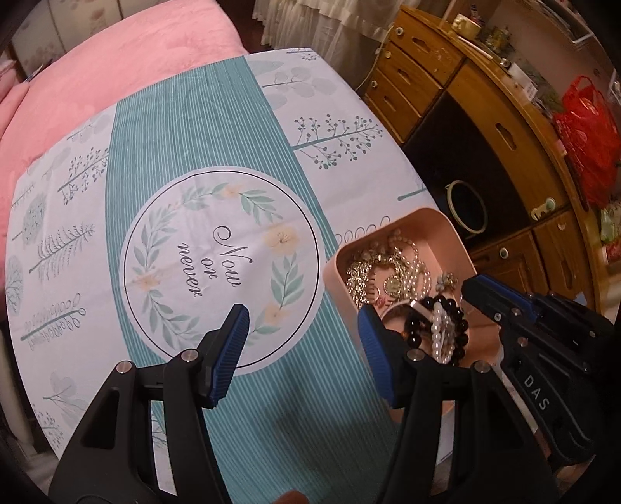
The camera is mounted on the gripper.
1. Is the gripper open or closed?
It is open.
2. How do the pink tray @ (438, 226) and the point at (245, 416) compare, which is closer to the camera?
The point at (245, 416)
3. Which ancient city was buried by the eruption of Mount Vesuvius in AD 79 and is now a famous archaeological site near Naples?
The city was Pompeii.
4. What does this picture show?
A black gripper reaches over a table with a leaf-patterned cloth and a pink container of beaded jewelry, with a pink bed and a wooden desk with drawers in the background.
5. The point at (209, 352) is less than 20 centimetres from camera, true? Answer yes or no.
Yes
